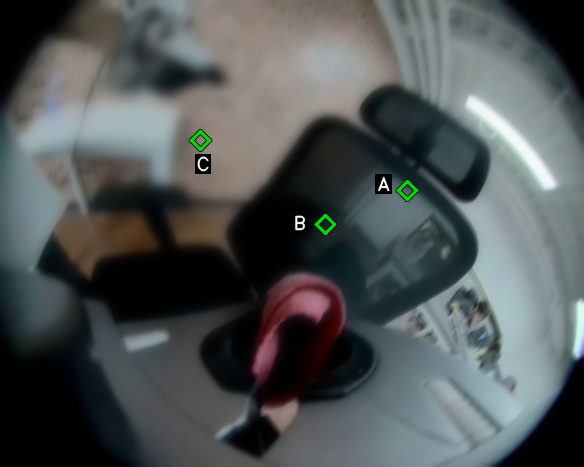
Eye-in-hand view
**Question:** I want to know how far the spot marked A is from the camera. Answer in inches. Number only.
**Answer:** 9.7

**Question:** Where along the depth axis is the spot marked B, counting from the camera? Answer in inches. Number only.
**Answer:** 12.2

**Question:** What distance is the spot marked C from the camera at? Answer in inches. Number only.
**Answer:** 29.3

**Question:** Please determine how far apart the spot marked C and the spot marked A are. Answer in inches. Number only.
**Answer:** 45.5

